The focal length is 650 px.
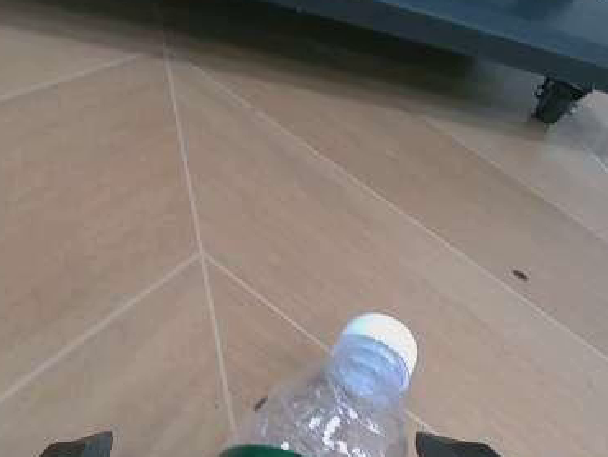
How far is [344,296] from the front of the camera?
333 millimetres

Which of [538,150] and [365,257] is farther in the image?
[538,150]

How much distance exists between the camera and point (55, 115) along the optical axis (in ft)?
1.130

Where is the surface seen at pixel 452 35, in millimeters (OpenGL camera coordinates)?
(101, 133, -477)

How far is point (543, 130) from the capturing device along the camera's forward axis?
61.8cm

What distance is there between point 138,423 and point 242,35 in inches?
13.99

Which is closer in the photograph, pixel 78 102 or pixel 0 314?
pixel 0 314

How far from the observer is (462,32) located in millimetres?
478

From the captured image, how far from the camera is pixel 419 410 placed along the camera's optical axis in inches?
11.61

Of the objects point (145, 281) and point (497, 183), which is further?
point (497, 183)

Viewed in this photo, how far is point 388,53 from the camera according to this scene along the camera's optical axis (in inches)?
23.67

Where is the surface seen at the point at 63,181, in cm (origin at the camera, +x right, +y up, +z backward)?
(-11.8, 2.3, -30.9)

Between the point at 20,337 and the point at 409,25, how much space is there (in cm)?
34.0

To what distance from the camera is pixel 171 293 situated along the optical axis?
285mm

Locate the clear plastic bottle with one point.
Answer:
(339, 413)

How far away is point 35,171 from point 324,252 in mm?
155

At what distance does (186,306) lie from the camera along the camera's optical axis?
0.927 feet

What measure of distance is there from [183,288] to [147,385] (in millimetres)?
58
